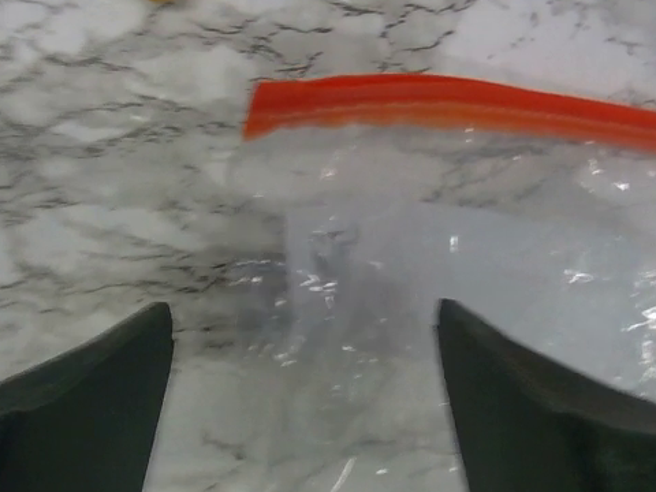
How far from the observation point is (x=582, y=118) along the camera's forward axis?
0.563ft

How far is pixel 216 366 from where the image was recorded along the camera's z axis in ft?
0.597

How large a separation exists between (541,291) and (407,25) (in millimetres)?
100

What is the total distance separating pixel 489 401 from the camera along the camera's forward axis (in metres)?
0.105

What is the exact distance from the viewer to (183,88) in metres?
0.163

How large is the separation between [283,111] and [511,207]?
8.2 cm

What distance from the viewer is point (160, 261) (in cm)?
17.3

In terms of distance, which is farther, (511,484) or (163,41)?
(163,41)

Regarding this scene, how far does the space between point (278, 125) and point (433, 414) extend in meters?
0.115

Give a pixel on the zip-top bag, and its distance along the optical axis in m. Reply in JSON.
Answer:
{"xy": [529, 283], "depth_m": 0.186}

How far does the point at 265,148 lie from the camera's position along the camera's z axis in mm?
169

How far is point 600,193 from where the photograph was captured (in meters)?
0.182

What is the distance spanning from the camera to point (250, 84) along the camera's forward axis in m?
0.164

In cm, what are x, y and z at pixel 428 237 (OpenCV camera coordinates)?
(3.4, -0.3, 17.9)

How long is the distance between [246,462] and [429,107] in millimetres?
137

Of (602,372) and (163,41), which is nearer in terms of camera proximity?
(163,41)

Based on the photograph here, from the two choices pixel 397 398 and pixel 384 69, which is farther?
pixel 397 398

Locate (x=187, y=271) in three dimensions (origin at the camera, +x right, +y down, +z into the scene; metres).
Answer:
(-0.045, 0.008, 0.174)

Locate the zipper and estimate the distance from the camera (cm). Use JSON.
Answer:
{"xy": [502, 110], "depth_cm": 16.9}
